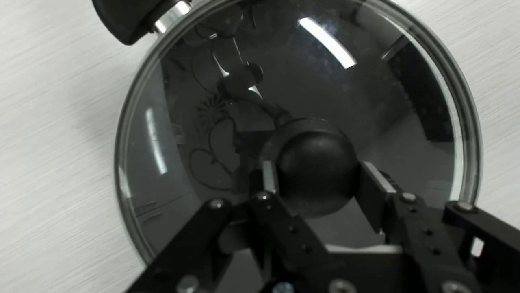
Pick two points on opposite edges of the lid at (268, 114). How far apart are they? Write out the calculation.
True size: about 24.4 cm
Edges: (116, 143), (463, 78)
Size in pixels = sqrt((463 - 116)^2 + (143 - 78)^2) = 353 px
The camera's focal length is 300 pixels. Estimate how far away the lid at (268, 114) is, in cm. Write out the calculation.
Distance from the camera = focal length * true size / size in pixels = 300 * 24.4 / 353 = 20.7 cm
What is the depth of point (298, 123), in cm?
17.2
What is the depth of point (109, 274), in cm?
31.8
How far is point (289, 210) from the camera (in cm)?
15.8
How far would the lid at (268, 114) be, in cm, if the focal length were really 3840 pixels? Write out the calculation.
Distance from the camera = focal length * true size / size in pixels = 3840 * 24.4 / 353 = 265.4 cm
